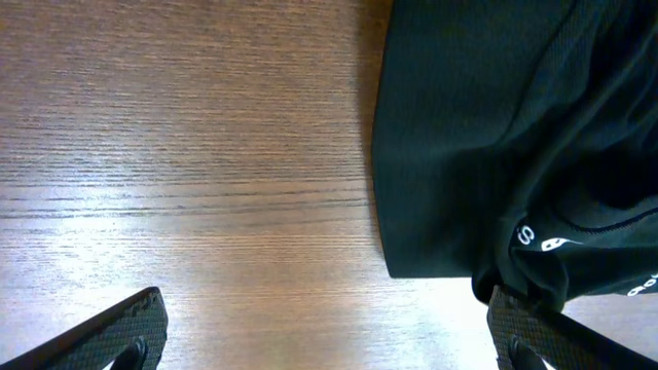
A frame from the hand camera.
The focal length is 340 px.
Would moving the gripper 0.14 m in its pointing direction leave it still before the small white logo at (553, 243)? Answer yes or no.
No
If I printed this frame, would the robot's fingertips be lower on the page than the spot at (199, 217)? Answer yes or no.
Yes
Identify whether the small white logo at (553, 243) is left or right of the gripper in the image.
Right
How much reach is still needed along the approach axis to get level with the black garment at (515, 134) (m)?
Roughly 0.067 m
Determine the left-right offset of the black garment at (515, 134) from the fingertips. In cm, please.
8.0 cm right
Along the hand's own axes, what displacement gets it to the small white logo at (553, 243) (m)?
0.106 m right, 0.021 m down, 0.058 m forward
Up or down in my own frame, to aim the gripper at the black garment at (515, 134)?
Up
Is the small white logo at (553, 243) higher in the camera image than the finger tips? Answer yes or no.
Yes
